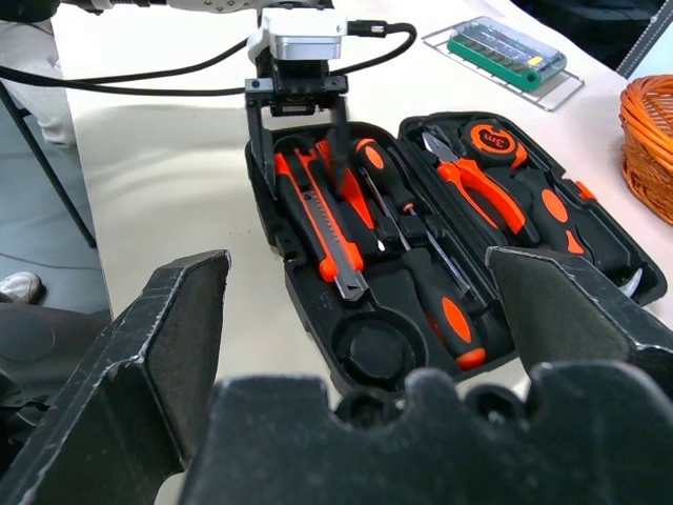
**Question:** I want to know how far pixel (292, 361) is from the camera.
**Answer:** 0.25 m.

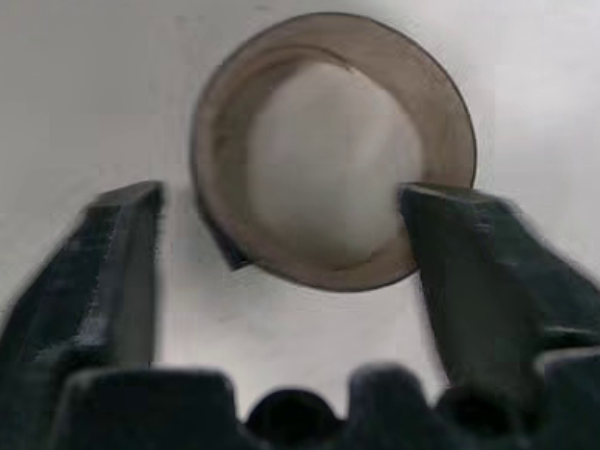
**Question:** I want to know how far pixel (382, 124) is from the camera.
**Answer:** 0.12 m.

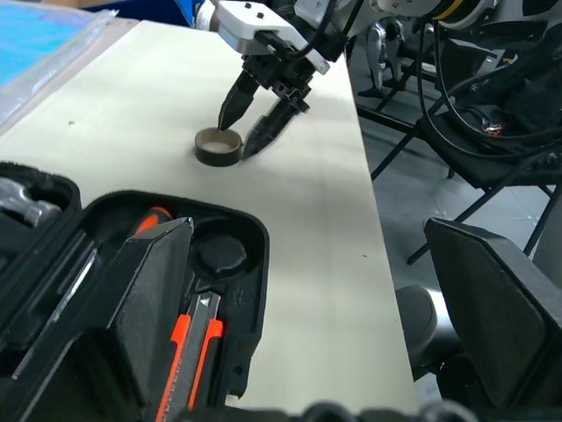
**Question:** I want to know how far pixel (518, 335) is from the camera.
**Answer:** 0.07 m.

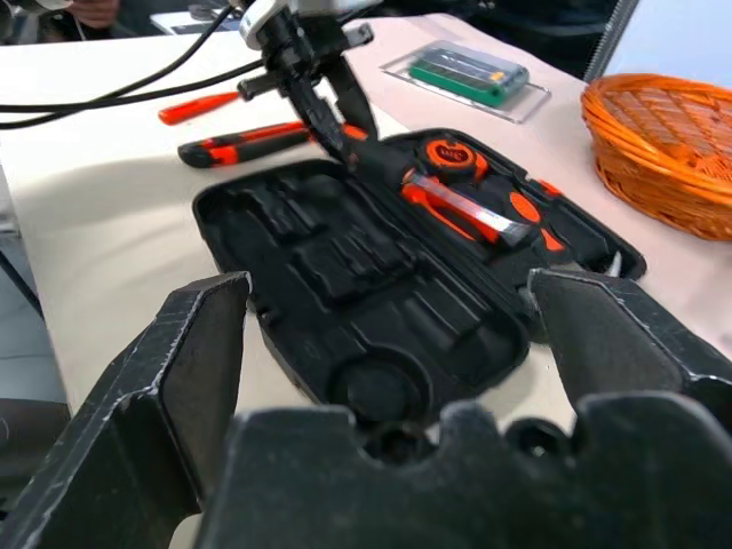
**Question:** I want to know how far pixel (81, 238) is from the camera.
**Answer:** 0.32 m.

